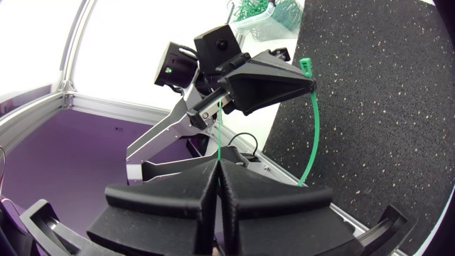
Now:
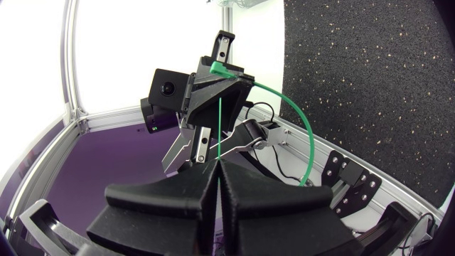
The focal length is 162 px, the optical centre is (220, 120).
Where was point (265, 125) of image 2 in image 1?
[246, 157]
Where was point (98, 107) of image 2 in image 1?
[88, 89]
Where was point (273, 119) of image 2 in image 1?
[255, 154]
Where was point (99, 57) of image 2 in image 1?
[107, 40]
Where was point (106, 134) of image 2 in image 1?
[85, 121]
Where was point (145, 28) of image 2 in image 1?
[159, 29]
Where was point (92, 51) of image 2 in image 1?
[102, 31]
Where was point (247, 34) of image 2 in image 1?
hidden
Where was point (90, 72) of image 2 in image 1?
[93, 51]
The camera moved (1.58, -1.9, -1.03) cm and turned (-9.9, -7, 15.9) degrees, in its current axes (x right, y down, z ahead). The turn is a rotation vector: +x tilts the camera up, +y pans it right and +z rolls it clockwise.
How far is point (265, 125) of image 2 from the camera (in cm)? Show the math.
In image 1: (246, 157)
Lens distortion: small
Without the rotation = (246, 157) rotated by (9.9, 7, -15.9) degrees = (271, 118)
Shift in y = 118 - 125 = -7 px, too small to triangulate
Depth ≈ 48.1 cm
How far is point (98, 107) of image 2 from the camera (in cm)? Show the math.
In image 1: (88, 89)
Lens distortion: too large to triangulate
Depth ≈ 57.8 cm
